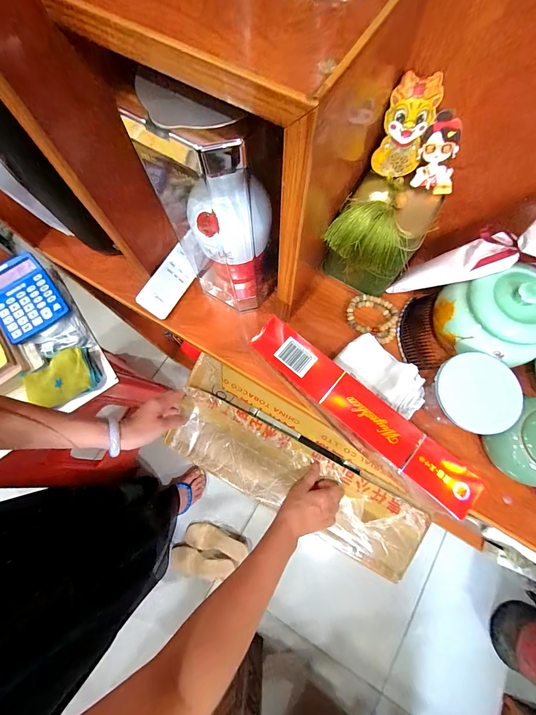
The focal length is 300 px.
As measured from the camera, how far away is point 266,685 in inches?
34.57

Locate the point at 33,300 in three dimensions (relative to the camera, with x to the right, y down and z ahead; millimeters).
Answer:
(-445, -109, 567)

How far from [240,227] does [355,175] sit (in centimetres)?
16.7

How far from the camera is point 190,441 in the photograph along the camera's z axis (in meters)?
0.530

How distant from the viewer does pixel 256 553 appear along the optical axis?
372mm

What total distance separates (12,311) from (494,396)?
78.4 centimetres

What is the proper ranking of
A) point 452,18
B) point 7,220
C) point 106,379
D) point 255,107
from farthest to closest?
1. point 106,379
2. point 7,220
3. point 452,18
4. point 255,107

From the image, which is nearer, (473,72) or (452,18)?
(452,18)

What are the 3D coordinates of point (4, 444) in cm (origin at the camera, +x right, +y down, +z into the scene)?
(-31.3, 10.3, 35.4)

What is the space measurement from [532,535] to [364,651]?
31.37 inches

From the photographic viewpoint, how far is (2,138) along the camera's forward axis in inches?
13.07

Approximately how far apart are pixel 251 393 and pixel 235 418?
0.172ft

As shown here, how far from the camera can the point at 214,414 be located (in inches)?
20.48

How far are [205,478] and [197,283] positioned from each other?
78.1 cm

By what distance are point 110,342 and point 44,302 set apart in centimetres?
60.9

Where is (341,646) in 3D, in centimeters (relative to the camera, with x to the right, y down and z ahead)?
(21.4, 84.6, 87.0)

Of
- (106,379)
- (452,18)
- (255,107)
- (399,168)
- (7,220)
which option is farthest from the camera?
(106,379)

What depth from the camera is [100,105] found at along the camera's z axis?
24.7 cm

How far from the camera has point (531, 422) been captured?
1.183ft

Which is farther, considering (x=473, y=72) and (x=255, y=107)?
(x=473, y=72)

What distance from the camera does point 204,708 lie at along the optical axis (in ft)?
0.757

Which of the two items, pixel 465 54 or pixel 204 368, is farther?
pixel 204 368

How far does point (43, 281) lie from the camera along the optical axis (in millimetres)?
576
